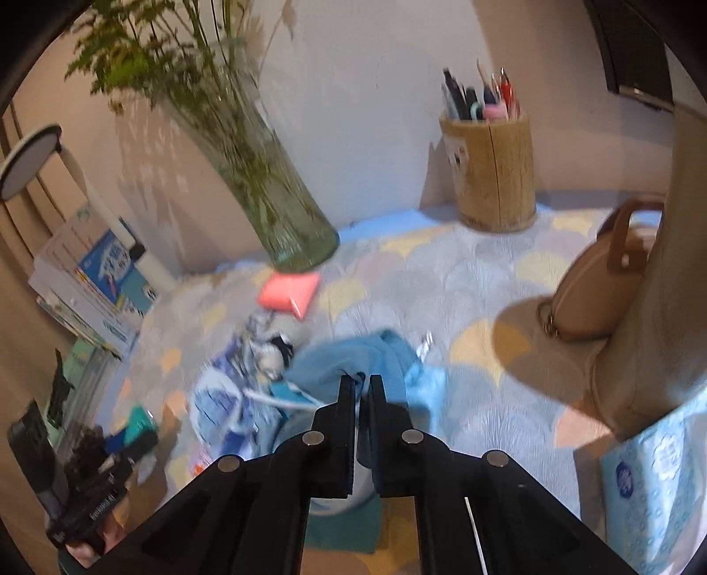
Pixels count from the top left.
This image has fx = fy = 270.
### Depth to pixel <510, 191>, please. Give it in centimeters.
The camera is 21cm from pixel <510, 191>.

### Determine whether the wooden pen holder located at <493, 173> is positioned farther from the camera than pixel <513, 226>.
no

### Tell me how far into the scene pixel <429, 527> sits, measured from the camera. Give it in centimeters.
Maybe 4cm.

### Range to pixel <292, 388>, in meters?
Estimated at 0.17m.

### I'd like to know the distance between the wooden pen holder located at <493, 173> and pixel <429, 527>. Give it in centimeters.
approx 26cm

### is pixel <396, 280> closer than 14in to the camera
yes

